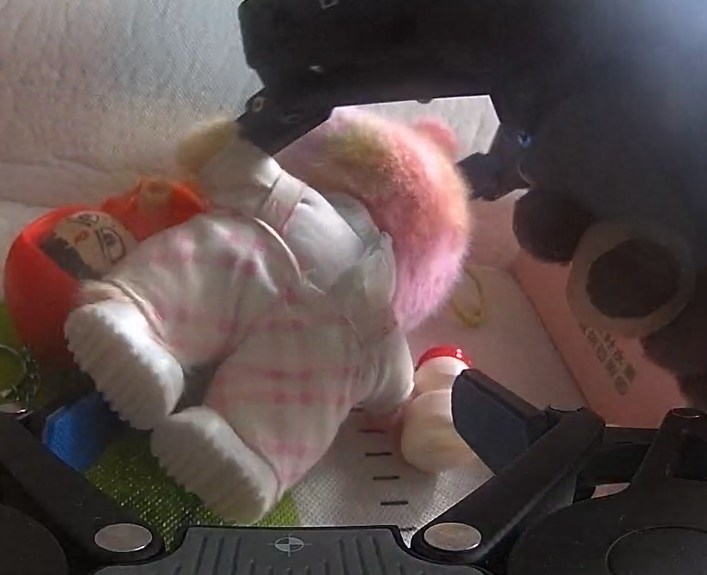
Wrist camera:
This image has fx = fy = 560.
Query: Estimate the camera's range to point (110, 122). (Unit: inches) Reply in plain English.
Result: The camera sees point (110, 122) at a depth of 8.9in.
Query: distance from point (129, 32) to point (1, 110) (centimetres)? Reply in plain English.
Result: The real-world distance between point (129, 32) and point (1, 110) is approximately 6.9cm.
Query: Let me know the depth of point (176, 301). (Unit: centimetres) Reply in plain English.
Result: From the viewpoint of this photo, point (176, 301) is 13.5cm away.
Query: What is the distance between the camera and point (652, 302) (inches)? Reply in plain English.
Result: The estimated depth of point (652, 302) from the camera is 4.7in.
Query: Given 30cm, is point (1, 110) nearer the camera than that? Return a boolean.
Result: True
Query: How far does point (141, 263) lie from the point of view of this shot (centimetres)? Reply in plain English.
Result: The range from the camera to point (141, 263) is 13.5cm.
